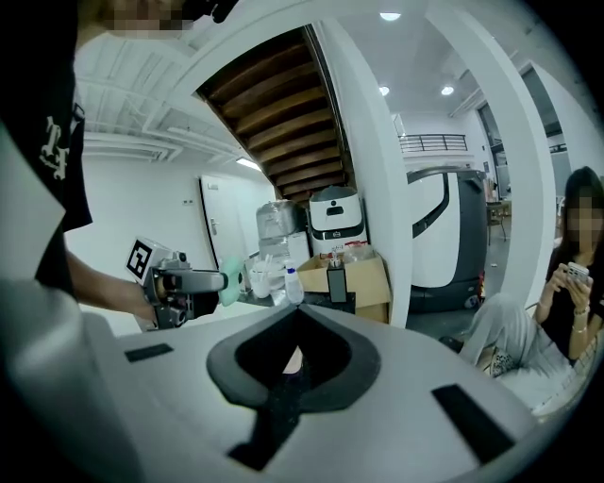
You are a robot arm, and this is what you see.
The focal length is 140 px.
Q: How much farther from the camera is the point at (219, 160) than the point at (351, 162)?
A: Approximately 1.5 ft.
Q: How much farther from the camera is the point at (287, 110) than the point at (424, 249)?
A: Approximately 1.6 ft.
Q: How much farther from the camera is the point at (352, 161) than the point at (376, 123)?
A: Approximately 5.2 ft.
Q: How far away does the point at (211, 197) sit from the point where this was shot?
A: Looks like 8.1 ft.
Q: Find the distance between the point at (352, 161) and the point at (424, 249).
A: It's about 6.2 ft.
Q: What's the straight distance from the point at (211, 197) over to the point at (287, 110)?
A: It comes to 6.8 ft.
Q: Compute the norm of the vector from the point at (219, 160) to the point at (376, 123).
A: About 10.4 ft apart.
